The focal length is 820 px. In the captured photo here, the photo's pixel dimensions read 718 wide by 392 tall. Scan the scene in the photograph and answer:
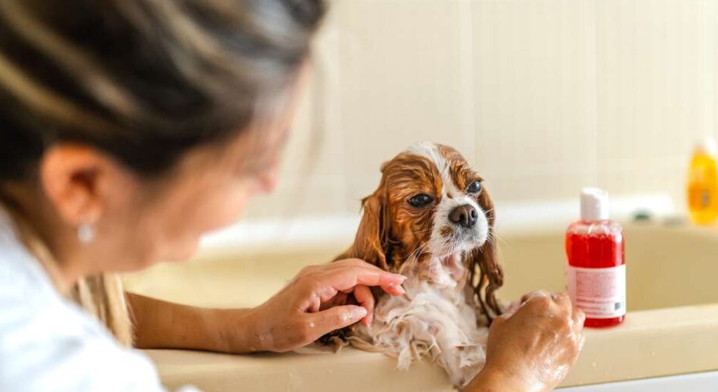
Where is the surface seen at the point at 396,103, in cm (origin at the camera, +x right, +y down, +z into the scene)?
(7, -18, 158)

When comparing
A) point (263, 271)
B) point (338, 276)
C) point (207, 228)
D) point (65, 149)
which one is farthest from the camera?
point (263, 271)

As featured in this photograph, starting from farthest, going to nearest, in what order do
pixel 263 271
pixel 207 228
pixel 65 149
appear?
pixel 263 271
pixel 207 228
pixel 65 149

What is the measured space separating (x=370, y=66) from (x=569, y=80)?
1.35 feet

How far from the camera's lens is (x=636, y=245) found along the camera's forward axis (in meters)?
1.51

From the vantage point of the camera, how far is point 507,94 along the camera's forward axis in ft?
5.36

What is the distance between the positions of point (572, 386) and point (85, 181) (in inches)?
22.6

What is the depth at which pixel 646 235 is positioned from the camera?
1522 mm

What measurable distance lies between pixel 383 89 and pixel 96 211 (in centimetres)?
108

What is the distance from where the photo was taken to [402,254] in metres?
0.85

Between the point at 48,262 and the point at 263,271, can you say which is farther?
the point at 263,271

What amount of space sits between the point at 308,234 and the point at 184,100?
41.1 inches

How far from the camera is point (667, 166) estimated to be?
1736 mm

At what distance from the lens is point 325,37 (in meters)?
1.51

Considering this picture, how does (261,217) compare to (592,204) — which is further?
(261,217)

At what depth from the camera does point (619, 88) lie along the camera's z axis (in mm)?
1684

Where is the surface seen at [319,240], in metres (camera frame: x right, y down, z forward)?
(-0.07, 0.08, 1.54)

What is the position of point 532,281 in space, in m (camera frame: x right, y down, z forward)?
(0.31, 0.15, 1.45)

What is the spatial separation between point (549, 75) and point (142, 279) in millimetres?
877

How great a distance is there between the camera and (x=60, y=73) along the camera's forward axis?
19.6 inches

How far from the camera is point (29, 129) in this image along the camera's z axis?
51 centimetres

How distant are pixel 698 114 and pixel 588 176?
28 centimetres
